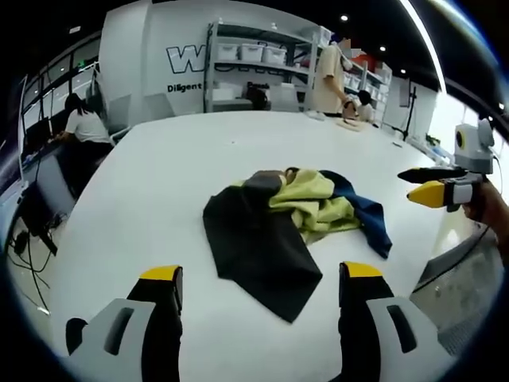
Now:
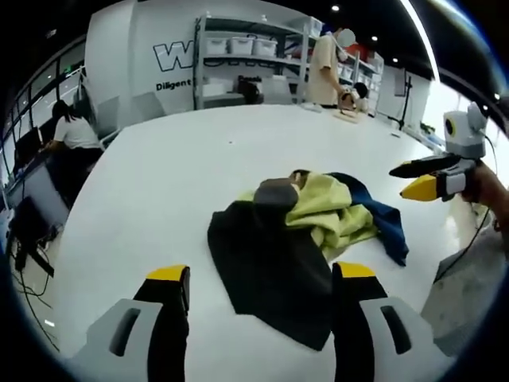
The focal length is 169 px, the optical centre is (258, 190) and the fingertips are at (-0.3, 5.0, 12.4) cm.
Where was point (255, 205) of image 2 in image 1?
[243, 188]
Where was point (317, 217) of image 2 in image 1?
[298, 202]
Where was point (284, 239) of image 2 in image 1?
[267, 219]
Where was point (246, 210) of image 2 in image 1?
[236, 193]
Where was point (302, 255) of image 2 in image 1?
[282, 234]
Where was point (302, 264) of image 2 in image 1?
[282, 241]
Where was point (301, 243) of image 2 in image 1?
[282, 223]
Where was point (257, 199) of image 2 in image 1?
[245, 184]
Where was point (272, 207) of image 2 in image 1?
[257, 190]
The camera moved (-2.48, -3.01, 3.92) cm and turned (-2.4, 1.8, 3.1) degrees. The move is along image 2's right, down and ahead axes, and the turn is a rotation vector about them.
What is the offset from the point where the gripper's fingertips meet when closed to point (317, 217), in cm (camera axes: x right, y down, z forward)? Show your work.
Match in image 1: (298, 202)
Lens distortion: too large to triangulate
Depth by eye ≈ 20.8 cm
Right of the camera ≈ 7.7 cm
Down from the camera ≈ 3.5 cm
From the fingertips = (right, down, depth) - fingertips = (7.7, 3.5, 20.8) - (-0.3, 5.0, 12.4) = (8.0, -1.5, 8.4) cm
Between the fingers? no
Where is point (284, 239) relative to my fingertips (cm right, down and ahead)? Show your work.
Match in image 1: (267, 219)
Lens distortion: small
With the camera's turn undone = (267, 219) rotated by (2.4, -1.8, -3.1) degrees = (263, 211)
Disparity in y = 211 - 239 = -28 px
Pixels from centre = 211 - 190 = 21 px
Depth = (focal length * move down - pixels from centre * move ahead) / disparity = (169 * (-3.01) - 21 * 3.92) / (-28) = (-508.69 - 82.32) / (-28) = -591.01 / (-28) = 21.1 cm
Right of the camera ≈ 3.4 cm
Down from the camera ≈ 6.2 cm
From the fingertips = (right, down, depth) - fingertips = (3.4, 6.2, 21.1) - (-0.3, 5.0, 12.4) = (3.7, 1.2, 8.7) cm
Between the fingers? no
